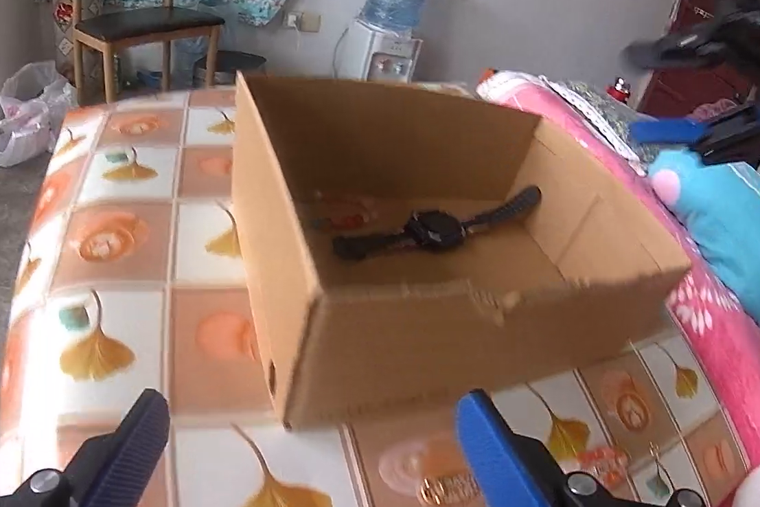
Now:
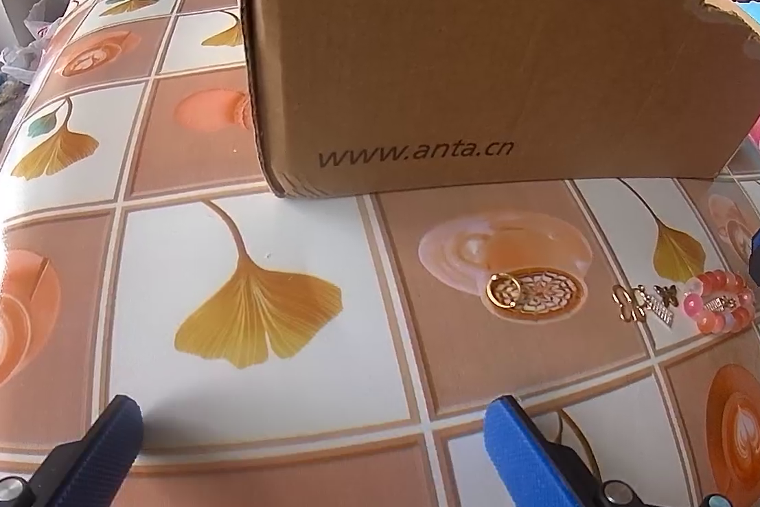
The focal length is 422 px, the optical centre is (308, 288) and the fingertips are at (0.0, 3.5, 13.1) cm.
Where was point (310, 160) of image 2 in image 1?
[314, 415]
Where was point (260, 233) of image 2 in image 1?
[276, 455]
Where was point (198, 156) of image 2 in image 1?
[221, 384]
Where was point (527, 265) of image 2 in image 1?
[449, 469]
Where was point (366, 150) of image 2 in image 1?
[350, 407]
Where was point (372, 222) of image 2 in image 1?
[348, 447]
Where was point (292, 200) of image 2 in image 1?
[296, 432]
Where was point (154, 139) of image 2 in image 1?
[182, 361]
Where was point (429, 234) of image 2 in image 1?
[385, 455]
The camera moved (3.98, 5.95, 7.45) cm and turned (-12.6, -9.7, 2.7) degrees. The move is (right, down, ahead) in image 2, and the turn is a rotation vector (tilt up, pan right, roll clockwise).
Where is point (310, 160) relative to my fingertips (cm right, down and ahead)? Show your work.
Same point in image 1: (314, 415)
Lens distortion: small
Corrected for the turn = (314, 415) rotated by (12.6, 9.7, -2.7) degrees = (389, 318)
Shift in y = 318 - 160 = 158 px
Pixels from centre = 318 - 288 = 30 px
Depth = (focal length * move down - pixels from centre * move ahead) / shift = (422 * 5.95 - 30 * 7.45) / 158 = (2510.9 - 223.5) / 158 = 2287.4 / 158 = 14.5 cm
Right of the camera = (x - centre x) * depth / focal length = (310 - 308) * 14.5 / 422 = 0.1 cm
Down from the camera = (y - centre y) * depth / focal length = (160 - 288) * 14.5 / 422 = -4.4 cm
Offset = (right, down, depth) - fingertips = (0.1, -4.4, 14.5) - (0.0, 3.5, 13.1) = (0.1, -7.9, 1.4) cm
If I closed now, would that point be between the fingertips? no
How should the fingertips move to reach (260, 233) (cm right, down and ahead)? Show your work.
Same point in image 1: (276, 455)
Lens distortion: too large to triangulate
Depth by eye ~ 14.8 cm
Right of the camera = (x - centre x) * depth / focal length = (260 - 308) * 14.8 / 422 = -1.7 cm
Down from the camera = (y - centre y) * depth / focal length = (233 - 288) * 14.8 / 422 = -1.9 cm
Offset = (right, down, depth) - fingertips = (-1.7, -1.9, 14.8) - (0.0, 3.5, 13.1) = (-1.7, -5.4, 1.7) cm
If I closed now, would that point be between the fingertips? no
